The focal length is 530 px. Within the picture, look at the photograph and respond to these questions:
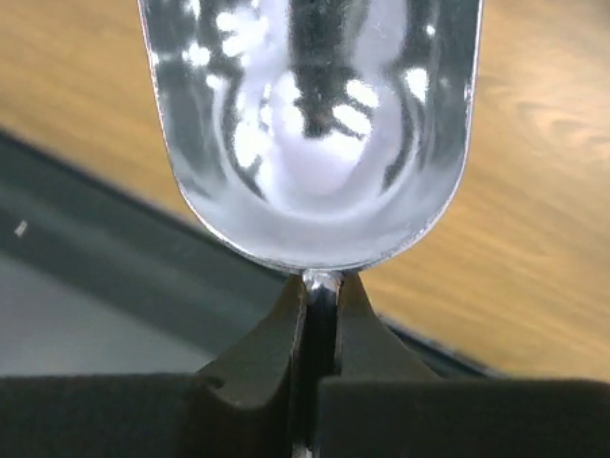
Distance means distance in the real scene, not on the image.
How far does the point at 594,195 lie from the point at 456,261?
3.75 inches

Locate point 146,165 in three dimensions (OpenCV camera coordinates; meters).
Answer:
(-0.108, -0.044, 0.373)

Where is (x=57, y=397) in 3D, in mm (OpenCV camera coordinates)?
(-16, 11, 36)

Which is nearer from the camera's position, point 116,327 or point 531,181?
point 531,181

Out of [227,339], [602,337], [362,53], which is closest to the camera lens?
[362,53]

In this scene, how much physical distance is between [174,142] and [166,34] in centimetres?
1.9

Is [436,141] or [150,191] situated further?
[150,191]

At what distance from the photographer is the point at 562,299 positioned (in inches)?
13.36

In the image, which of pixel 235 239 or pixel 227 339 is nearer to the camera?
pixel 235 239

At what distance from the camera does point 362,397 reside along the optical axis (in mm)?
34

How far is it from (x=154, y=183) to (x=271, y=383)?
0.325 metres

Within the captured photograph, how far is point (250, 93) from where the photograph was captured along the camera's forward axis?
0.319 ft

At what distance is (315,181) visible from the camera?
0.101 metres

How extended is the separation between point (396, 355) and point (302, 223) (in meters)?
0.032

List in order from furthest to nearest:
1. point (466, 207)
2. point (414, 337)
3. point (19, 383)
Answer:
point (414, 337) → point (466, 207) → point (19, 383)

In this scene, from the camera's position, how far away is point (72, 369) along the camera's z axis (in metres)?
0.564

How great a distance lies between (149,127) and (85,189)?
0.289ft

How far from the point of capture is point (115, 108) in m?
0.350

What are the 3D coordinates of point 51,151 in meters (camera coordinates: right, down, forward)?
(-0.180, -0.055, 0.391)

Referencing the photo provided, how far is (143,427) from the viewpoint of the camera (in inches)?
1.34

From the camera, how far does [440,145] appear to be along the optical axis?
0.326 feet

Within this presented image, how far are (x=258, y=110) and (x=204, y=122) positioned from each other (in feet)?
0.034

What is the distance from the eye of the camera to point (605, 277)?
31.9cm
